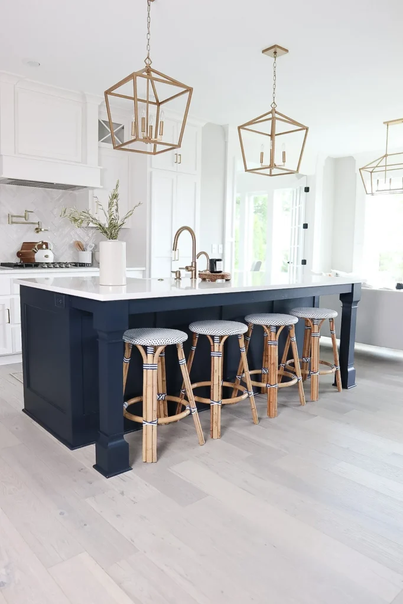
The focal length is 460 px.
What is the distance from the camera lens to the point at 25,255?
15.7 ft

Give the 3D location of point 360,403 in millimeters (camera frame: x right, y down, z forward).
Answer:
(1152, 740, 3373)

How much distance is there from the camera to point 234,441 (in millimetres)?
2627

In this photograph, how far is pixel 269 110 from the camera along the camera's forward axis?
17.4 feet

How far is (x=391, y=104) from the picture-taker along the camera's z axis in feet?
16.4

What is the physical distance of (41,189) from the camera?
16.5ft

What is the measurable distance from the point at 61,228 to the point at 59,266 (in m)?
0.67

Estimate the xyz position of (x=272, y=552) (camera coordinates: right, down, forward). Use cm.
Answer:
(25, 90, 165)

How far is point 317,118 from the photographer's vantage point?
18.3 feet

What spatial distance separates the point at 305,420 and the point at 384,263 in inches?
204

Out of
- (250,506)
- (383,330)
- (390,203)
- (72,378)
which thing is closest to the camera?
(250,506)

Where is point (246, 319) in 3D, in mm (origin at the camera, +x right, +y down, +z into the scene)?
(302, 122, 3145)

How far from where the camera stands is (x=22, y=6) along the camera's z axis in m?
3.03

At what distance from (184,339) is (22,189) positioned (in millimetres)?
3339

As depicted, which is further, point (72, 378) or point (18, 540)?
point (72, 378)

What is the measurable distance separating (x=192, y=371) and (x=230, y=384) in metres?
0.27

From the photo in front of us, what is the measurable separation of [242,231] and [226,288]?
6383mm

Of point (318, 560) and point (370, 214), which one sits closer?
point (318, 560)

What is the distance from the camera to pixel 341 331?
12.4 feet

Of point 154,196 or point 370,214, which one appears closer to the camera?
point 154,196

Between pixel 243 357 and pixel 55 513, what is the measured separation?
4.56ft

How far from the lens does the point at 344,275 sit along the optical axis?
208 inches

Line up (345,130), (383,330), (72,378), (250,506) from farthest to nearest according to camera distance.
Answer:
(345,130) > (383,330) > (72,378) > (250,506)
